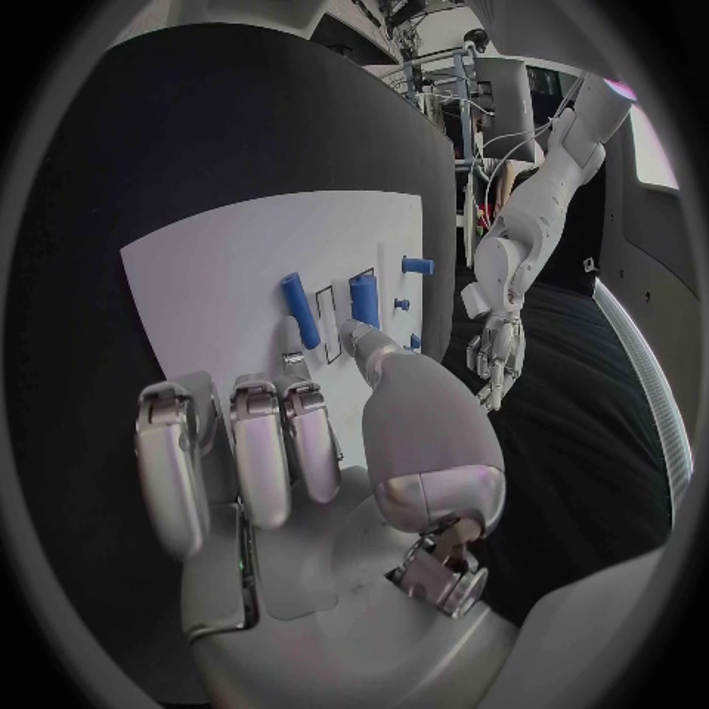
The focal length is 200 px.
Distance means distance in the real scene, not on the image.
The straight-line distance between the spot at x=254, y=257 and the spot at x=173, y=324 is 6.4 cm.
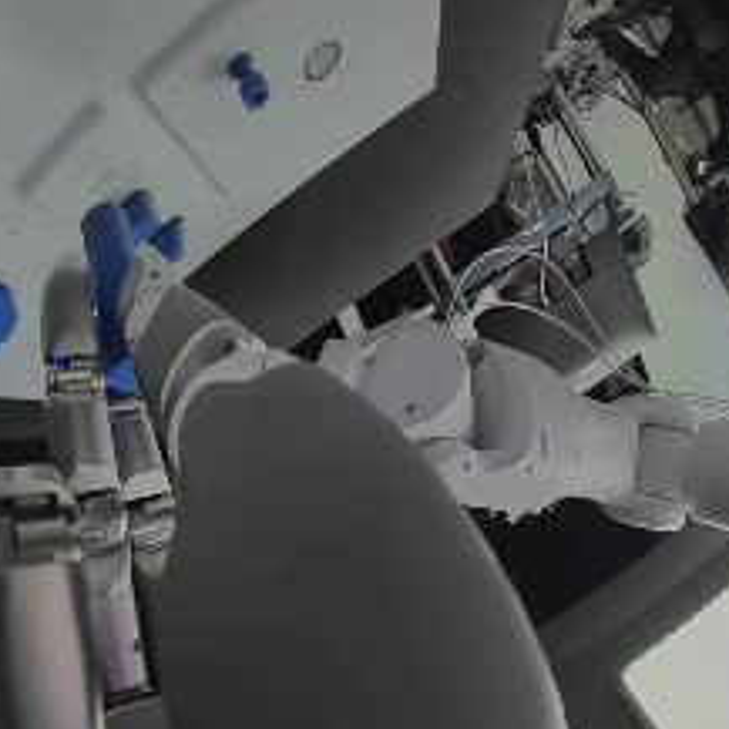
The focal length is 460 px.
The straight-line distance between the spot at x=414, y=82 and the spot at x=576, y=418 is 25.5 cm.
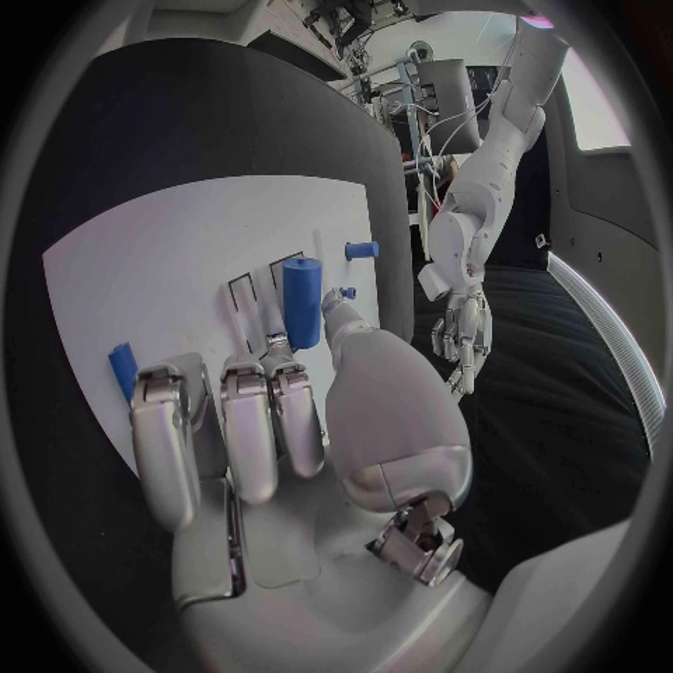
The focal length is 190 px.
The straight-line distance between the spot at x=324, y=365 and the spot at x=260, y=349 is 9.6 cm.
